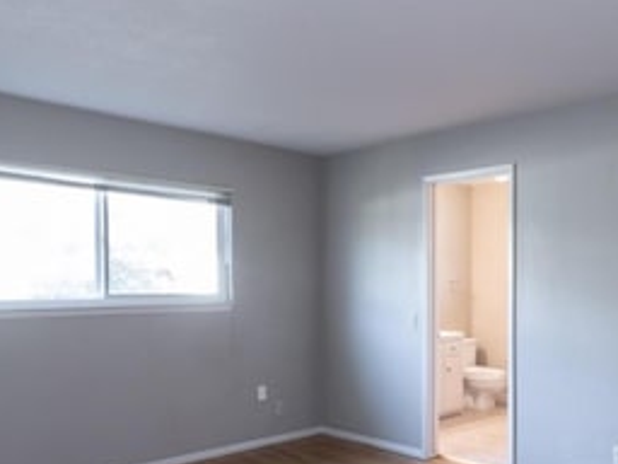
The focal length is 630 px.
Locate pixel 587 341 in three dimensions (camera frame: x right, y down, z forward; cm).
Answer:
(166, 65, 343)

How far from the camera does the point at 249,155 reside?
519cm

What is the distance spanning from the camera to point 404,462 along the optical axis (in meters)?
4.39

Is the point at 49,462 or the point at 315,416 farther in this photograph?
the point at 315,416

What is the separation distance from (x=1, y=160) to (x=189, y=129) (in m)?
1.20

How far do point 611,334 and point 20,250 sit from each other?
358 centimetres

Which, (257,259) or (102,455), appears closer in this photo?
(102,455)

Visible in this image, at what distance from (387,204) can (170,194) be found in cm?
159

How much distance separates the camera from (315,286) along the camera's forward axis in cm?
550

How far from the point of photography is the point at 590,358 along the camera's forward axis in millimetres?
3406

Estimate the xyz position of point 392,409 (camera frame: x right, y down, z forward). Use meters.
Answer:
(0.68, 1.40, 4.78)

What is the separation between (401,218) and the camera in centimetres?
481

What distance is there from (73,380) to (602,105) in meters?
3.69

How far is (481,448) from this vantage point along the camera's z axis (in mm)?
4689

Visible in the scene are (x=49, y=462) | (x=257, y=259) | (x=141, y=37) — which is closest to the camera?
(x=141, y=37)

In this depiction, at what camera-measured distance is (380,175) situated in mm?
5037

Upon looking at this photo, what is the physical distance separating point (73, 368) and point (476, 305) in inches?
170

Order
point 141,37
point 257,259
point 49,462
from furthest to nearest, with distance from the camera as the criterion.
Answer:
point 257,259 → point 49,462 → point 141,37

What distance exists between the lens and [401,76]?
3412mm

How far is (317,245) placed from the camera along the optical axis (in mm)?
5532

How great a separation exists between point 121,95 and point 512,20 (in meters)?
2.42

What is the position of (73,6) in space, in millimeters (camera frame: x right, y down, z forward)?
(-888, -879, 2866)

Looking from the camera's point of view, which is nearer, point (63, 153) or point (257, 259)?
point (63, 153)
